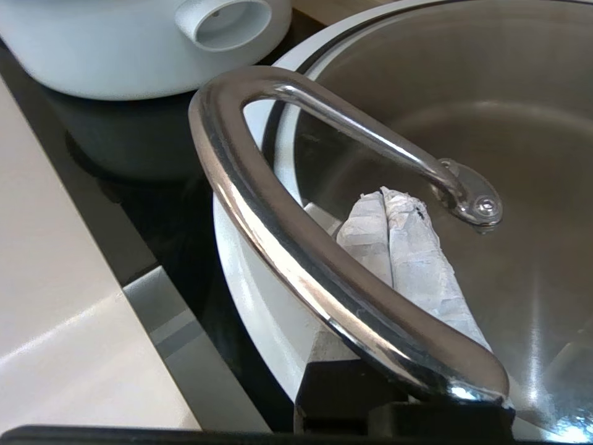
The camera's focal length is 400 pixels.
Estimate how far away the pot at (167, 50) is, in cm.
39.7
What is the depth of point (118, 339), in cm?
24.5
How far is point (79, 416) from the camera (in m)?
0.22
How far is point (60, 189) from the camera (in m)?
0.33
